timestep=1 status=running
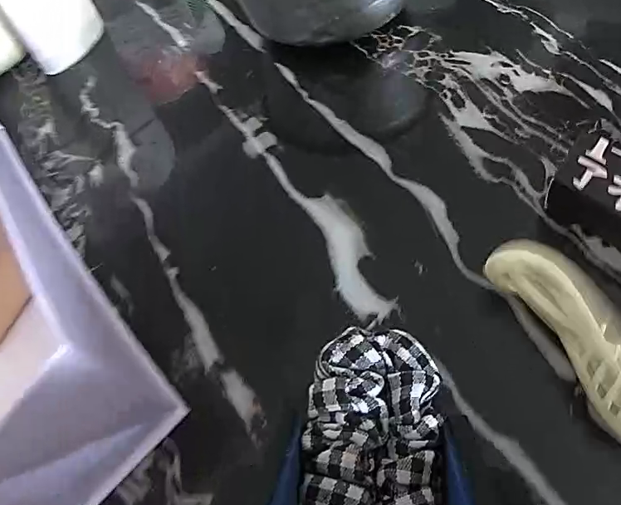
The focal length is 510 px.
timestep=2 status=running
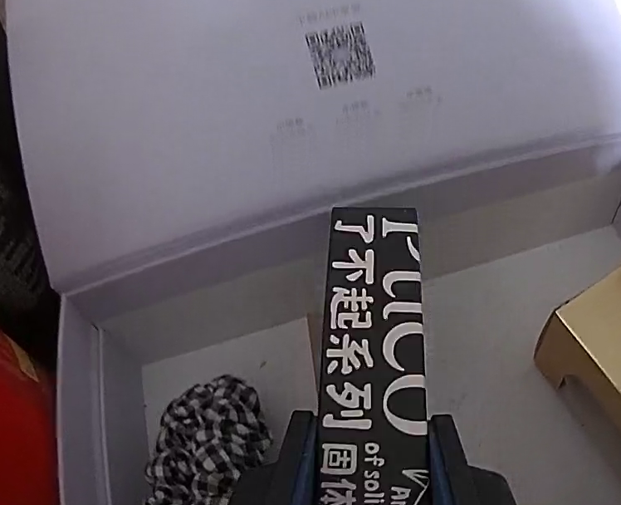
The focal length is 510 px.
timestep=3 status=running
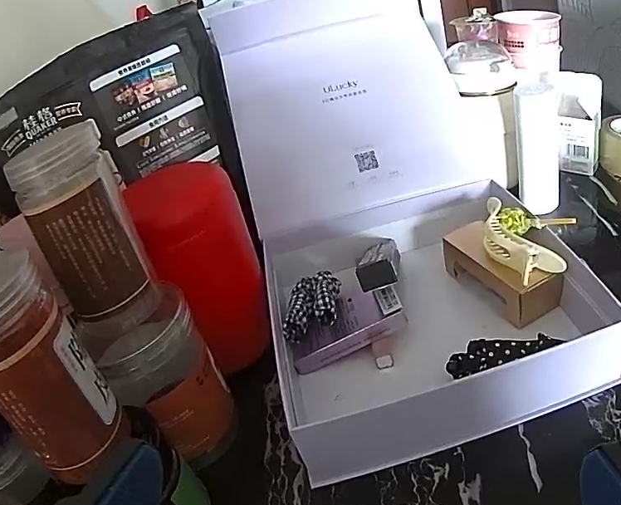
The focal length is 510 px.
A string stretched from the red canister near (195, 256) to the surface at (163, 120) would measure 6 inches.
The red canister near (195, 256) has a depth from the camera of 13 inches.
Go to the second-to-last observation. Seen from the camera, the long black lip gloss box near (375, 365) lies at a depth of 5 inches.
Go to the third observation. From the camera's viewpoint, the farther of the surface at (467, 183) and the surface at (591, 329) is the surface at (467, 183).
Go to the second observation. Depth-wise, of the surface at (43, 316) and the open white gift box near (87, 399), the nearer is the open white gift box near (87, 399).
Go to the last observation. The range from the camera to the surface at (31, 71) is 19 inches.
